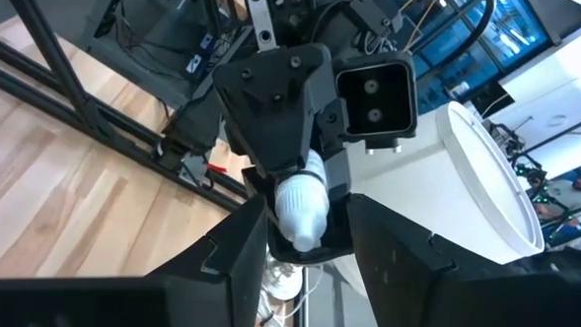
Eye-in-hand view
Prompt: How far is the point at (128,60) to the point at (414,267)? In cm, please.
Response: My estimate is 190.8 cm.

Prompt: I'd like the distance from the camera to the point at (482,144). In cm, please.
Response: It's about 44.3 cm away.

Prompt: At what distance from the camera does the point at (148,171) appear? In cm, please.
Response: Its depth is about 60.6 cm.

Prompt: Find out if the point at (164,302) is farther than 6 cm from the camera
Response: No.

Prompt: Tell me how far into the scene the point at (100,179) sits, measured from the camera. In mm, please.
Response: The camera is 532 mm from the point at (100,179).

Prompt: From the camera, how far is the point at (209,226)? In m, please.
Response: 0.638 m, roughly.

